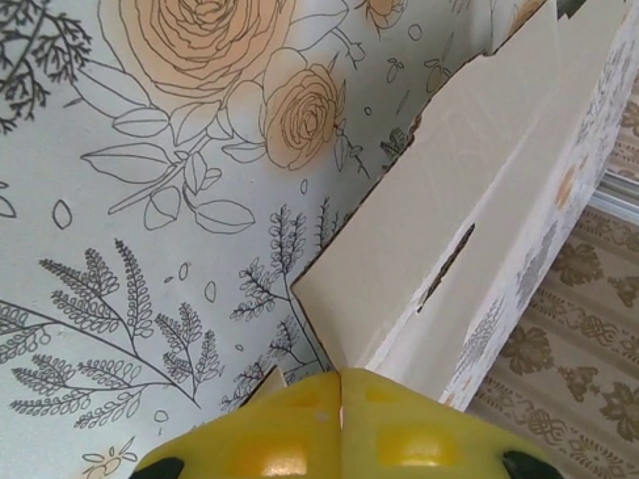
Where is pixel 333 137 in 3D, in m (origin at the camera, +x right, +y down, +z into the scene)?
(0.004, -0.028, 0.138)

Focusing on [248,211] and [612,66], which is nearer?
[248,211]

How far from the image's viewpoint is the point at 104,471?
12.9 cm

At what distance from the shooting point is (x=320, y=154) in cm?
13.8

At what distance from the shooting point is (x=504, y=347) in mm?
676

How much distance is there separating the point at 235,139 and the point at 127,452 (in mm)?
84

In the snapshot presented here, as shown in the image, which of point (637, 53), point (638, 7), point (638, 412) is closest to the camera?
point (638, 7)

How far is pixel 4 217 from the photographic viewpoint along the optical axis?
3.13 inches

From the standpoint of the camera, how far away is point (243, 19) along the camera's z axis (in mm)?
96

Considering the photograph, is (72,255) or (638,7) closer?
(72,255)

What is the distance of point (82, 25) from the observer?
0.244 ft

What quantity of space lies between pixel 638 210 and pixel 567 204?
0.224 m

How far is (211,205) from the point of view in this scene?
0.375 ft

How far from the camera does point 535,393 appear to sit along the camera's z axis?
25.23 inches

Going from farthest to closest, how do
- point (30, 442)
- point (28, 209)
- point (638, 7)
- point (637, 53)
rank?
1. point (637, 53)
2. point (638, 7)
3. point (30, 442)
4. point (28, 209)

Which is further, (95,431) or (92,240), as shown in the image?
(95,431)

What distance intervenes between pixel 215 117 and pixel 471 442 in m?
0.075

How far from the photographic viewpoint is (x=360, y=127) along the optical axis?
0.483 ft

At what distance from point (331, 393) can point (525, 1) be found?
0.613ft

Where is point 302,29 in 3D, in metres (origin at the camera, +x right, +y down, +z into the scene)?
(-0.004, -0.046, 0.110)

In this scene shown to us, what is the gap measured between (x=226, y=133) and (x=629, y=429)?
664 millimetres

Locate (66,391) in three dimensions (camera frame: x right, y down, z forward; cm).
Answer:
(-5.2, 3.1, 10.7)

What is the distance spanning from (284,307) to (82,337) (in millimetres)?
68
